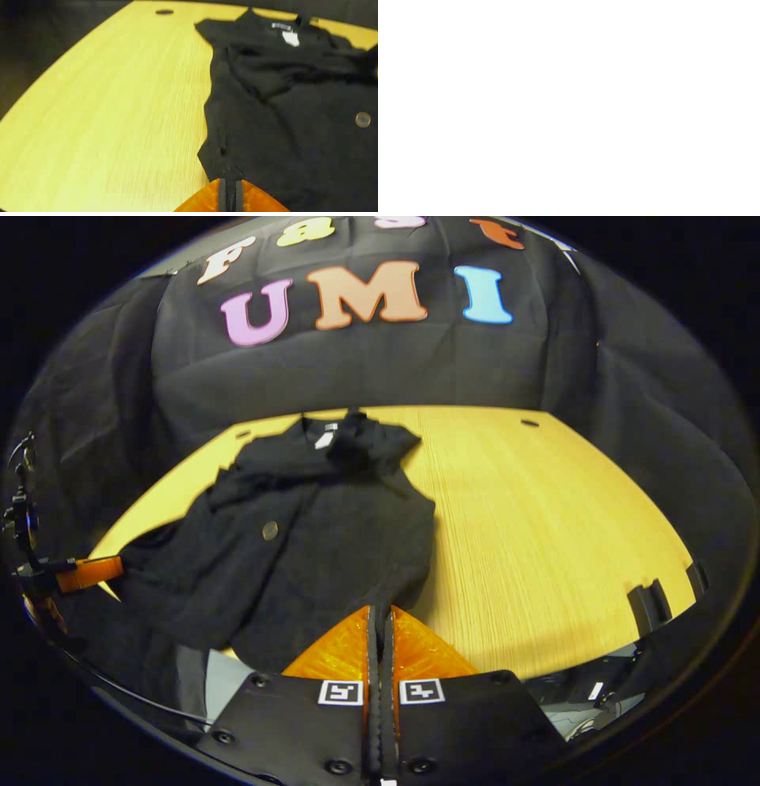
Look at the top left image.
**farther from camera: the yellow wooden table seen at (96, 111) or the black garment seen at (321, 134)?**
The yellow wooden table.

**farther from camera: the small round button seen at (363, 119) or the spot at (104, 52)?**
The spot at (104, 52).

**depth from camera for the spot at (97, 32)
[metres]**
0.482 metres.

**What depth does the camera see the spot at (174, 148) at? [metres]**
0.231 metres.

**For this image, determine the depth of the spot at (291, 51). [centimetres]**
33.8 centimetres.

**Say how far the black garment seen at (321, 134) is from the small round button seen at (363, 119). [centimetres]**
8.5 centimetres.

